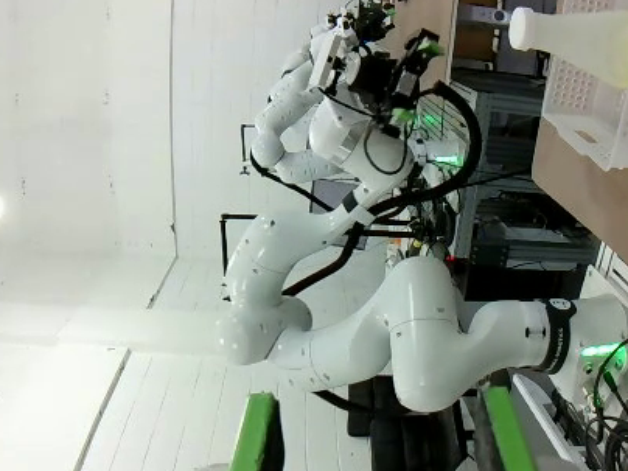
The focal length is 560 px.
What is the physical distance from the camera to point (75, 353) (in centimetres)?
324.8

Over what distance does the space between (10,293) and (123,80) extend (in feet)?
5.77

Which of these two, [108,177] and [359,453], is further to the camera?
[108,177]

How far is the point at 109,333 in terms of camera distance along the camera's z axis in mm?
3497

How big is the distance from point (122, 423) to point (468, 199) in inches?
82.76

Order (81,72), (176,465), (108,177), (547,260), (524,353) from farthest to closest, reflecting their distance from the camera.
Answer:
(108,177)
(81,72)
(176,465)
(547,260)
(524,353)

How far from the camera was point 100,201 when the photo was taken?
419.6 centimetres

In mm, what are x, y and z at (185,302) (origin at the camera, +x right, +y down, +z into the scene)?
(-923, 470, 3956)

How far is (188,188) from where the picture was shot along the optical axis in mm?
4223

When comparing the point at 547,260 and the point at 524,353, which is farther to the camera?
the point at 547,260

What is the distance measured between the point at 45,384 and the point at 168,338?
87.6cm

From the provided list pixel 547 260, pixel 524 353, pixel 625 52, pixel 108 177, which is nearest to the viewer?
pixel 625 52

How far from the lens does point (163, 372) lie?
10.508 feet

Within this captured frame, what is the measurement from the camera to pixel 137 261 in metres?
4.39

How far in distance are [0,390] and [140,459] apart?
3.261ft

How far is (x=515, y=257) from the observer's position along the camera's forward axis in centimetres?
207.7

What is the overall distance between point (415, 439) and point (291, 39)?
2.75m

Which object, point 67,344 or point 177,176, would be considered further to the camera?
point 177,176

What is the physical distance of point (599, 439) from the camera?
805 mm

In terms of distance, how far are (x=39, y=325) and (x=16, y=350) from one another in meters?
0.31

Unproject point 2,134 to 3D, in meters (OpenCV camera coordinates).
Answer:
(-2.434, -0.812, 3.900)

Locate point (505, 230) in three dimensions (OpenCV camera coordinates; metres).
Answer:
(0.832, -0.026, 2.354)

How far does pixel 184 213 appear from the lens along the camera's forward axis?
430.2cm
